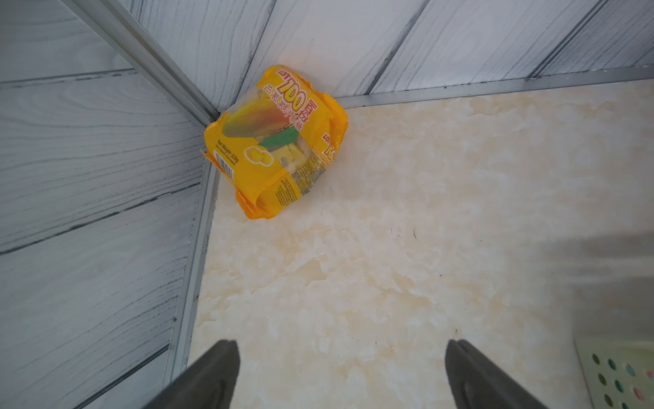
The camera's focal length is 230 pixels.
How far to the left or right of where the gripper is pointing is the yellow bag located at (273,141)? Answer in cm. Answer in a sentence.
Answer: The lateral offset of the yellow bag from the gripper fingertips is 7.6 centimeters to the left.
What's the distance from my viewpoint to the yellow bag? Answer in cm. Answer in a sentence.
Answer: The yellow bag has a depth from the camera of 28.6 centimeters.
